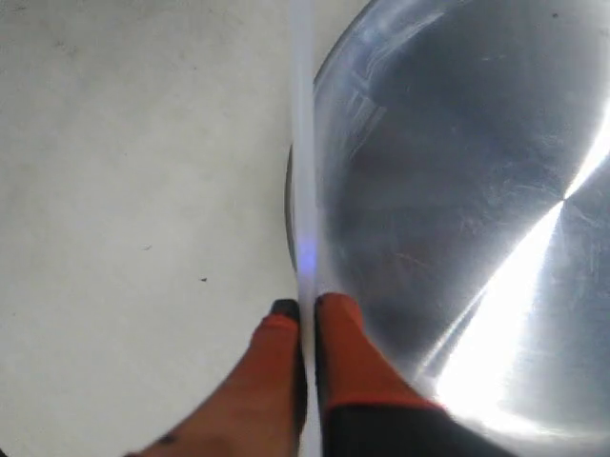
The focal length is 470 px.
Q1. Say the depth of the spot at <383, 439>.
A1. 0.061 m

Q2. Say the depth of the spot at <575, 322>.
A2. 0.219 m

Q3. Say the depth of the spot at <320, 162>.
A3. 0.250 m

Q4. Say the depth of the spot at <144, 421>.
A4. 0.277 m

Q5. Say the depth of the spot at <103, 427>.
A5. 0.284 m

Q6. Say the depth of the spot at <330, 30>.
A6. 0.259 m

